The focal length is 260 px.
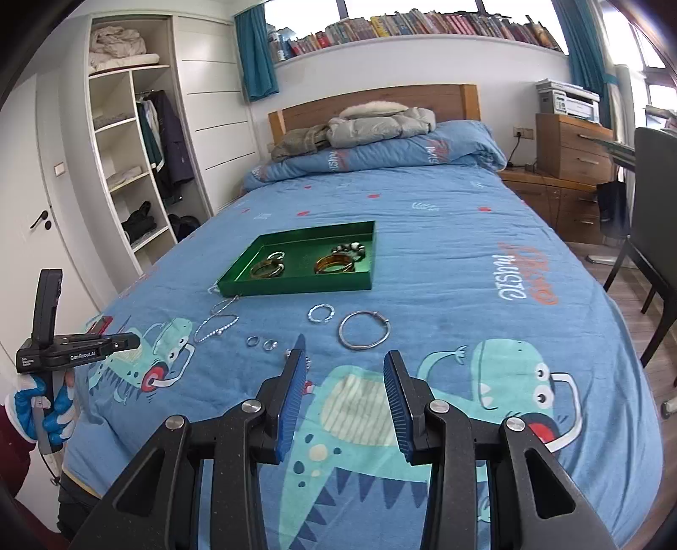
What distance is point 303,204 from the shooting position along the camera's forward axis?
92.3 cm

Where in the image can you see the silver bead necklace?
(217, 326)

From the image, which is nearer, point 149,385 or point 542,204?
point 149,385

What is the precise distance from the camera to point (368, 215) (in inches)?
28.52

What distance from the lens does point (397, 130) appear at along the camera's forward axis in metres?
1.192

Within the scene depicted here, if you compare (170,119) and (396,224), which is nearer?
(396,224)

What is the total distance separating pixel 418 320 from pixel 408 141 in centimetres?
123.0

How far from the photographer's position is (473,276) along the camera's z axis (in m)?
0.404

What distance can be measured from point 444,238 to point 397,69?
1.635 m

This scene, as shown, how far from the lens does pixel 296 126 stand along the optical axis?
5.659 ft

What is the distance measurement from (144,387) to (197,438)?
0.420m

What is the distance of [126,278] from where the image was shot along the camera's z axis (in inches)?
45.19

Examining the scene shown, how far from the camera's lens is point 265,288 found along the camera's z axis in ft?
1.502

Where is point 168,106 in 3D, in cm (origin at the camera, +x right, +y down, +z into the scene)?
(-114.8, -118.7, 108.7)

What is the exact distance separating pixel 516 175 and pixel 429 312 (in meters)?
1.426

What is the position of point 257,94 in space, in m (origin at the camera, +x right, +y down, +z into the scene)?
(-0.684, -1.526, 1.550)

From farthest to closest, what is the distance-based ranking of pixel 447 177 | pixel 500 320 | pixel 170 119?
pixel 170 119, pixel 447 177, pixel 500 320

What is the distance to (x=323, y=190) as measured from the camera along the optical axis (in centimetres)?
107.6
